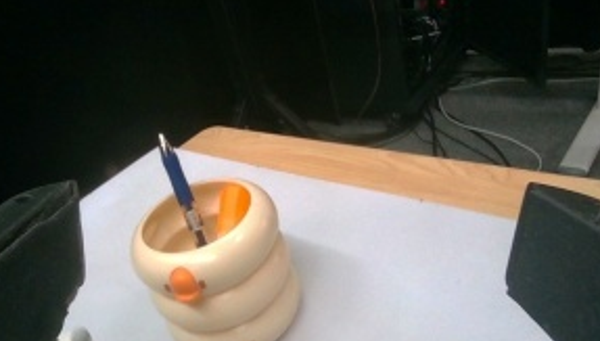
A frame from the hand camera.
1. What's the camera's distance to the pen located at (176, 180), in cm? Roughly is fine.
Close to 32 cm.
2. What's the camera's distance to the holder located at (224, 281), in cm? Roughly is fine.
Close to 27 cm.
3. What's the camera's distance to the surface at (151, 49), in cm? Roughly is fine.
Close to 136 cm.
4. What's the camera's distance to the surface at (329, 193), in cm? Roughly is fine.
Close to 46 cm.
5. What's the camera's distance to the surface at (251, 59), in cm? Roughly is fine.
Close to 160 cm.
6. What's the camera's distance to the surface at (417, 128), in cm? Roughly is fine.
Close to 178 cm.
